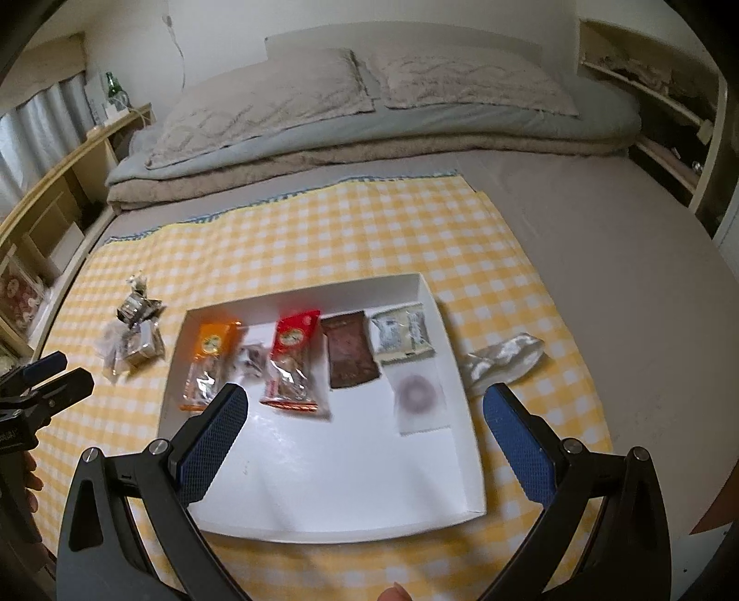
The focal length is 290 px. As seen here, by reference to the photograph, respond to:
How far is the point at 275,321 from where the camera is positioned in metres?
0.348

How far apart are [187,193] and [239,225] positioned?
340 millimetres

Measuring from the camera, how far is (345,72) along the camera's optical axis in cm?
65.9

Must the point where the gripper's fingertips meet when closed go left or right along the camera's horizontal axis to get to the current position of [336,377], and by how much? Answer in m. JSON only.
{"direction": "left", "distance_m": 0.030}

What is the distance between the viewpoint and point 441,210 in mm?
462

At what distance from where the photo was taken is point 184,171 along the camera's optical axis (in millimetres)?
615

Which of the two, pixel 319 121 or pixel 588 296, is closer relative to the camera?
pixel 588 296

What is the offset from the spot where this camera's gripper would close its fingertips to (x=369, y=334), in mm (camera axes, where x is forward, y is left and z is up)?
(195, -6, 0)

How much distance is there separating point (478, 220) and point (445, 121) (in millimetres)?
378

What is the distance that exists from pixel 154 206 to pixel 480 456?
958 millimetres

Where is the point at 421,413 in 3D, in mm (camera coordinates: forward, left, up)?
(262, -57, -109)

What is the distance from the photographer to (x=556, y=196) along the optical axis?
1.629 feet

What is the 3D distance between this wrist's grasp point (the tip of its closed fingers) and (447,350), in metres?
0.155

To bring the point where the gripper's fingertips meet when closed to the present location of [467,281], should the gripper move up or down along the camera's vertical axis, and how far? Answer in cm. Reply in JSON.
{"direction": "up", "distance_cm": 6.4}

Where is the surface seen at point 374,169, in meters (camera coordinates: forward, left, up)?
(0.628, -0.027, 0.315)

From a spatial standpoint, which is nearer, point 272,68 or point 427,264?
point 427,264

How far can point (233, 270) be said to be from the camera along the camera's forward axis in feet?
1.395

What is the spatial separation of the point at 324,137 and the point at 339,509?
0.738 metres

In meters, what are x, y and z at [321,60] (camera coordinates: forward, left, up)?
(0.679, 0.137, 0.795)

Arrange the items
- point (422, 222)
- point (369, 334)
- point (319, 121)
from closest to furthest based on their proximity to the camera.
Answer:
point (369, 334) → point (422, 222) → point (319, 121)

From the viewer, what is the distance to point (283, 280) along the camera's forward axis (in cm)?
40.0

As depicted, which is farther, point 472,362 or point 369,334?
point 369,334

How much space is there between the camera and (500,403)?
91mm

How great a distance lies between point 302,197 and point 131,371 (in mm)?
438

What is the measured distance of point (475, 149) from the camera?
658mm

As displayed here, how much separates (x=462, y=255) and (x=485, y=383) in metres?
0.196

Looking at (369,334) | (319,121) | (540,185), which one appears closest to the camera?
(369,334)
